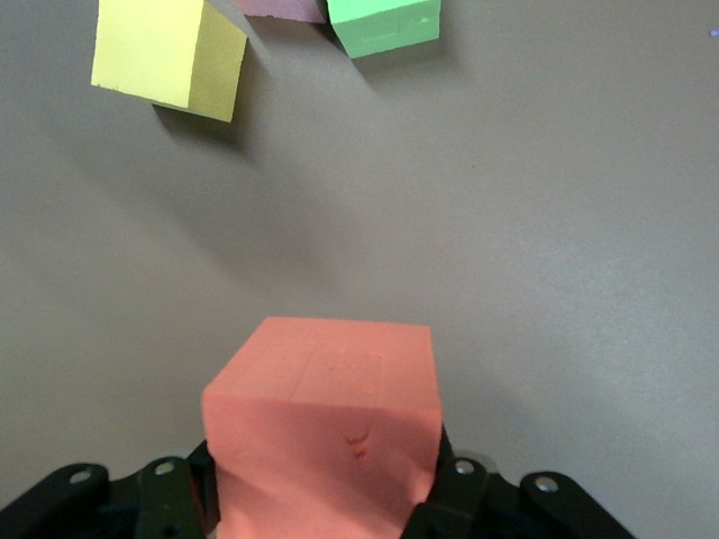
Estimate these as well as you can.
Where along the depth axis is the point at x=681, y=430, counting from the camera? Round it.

approx. 0.32 meters

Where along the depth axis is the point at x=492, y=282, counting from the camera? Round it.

approx. 0.31 meters

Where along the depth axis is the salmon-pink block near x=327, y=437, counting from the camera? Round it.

approx. 0.11 meters

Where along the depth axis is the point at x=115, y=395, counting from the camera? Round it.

approx. 0.37 meters

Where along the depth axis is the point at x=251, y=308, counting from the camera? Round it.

approx. 0.34 meters

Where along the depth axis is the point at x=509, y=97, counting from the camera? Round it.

approx. 0.29 meters

